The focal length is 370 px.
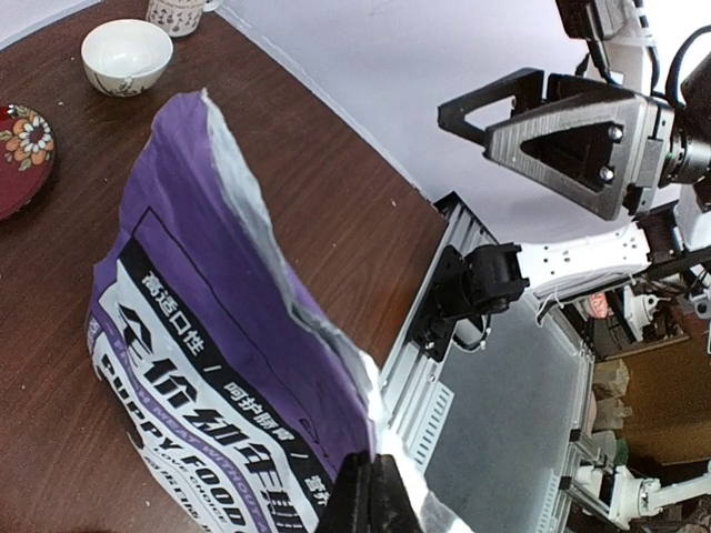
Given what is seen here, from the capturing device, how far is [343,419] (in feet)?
0.31

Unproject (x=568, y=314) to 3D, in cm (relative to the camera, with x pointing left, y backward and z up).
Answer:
(-50.4, -83.3, -9.3)

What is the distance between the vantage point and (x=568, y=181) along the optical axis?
153 mm

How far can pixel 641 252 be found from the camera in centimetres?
40.9

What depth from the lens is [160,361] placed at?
144 millimetres

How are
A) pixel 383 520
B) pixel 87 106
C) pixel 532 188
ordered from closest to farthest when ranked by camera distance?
pixel 383 520 < pixel 87 106 < pixel 532 188

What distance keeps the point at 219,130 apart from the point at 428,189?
65.2cm

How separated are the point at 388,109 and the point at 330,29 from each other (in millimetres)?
176

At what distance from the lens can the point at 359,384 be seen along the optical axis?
3.49 inches

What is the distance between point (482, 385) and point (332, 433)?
522 mm

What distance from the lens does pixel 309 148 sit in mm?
526

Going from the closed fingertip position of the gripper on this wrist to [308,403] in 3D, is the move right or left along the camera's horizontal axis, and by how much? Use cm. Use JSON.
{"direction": "left", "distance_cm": 1.8}

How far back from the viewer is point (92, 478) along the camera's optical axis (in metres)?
0.25

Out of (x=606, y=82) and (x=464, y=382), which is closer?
(x=606, y=82)

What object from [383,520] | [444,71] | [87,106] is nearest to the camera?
[383,520]

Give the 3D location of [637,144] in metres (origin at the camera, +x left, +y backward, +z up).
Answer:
(-0.129, -0.137, 0.063)

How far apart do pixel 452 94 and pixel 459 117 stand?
0.41 meters

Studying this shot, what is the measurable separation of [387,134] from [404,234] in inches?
8.26

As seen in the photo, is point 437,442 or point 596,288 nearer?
point 437,442

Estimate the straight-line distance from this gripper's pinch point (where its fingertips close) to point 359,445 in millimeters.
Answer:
10

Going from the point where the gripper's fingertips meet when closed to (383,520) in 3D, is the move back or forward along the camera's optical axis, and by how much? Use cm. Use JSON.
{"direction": "back", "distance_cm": 3.1}

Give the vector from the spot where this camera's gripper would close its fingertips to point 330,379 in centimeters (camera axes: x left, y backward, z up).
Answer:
(1.0, -0.2, 2.6)

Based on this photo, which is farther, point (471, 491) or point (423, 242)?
point (423, 242)

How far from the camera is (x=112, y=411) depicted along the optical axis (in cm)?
28.2

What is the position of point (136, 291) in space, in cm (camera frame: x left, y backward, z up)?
(9.6, -13.7, -0.6)

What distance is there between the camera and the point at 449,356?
1.787 feet

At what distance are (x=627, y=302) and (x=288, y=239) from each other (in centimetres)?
119.9
